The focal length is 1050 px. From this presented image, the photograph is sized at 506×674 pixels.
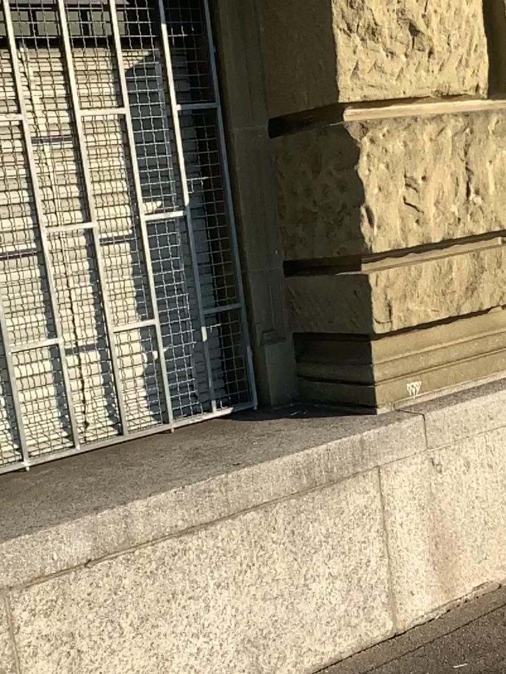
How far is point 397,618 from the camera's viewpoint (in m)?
3.58

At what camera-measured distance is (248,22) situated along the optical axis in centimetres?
387

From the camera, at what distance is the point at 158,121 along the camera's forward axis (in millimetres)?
3831

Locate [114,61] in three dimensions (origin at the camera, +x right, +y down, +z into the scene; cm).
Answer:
(-48, -95, 369)

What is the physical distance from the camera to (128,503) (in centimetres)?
290

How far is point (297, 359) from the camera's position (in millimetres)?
3931

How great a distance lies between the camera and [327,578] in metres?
3.38

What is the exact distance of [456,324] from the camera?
13.0 ft

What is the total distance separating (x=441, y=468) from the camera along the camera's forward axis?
3709 millimetres

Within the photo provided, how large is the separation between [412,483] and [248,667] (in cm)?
87

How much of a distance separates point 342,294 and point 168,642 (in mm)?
1433

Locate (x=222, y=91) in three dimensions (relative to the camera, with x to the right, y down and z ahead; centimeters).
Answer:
(-11, -90, 392)

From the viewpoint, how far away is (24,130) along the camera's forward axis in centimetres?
353

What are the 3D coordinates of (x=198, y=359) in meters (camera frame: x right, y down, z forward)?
(-0.21, 0.09, 3.98)
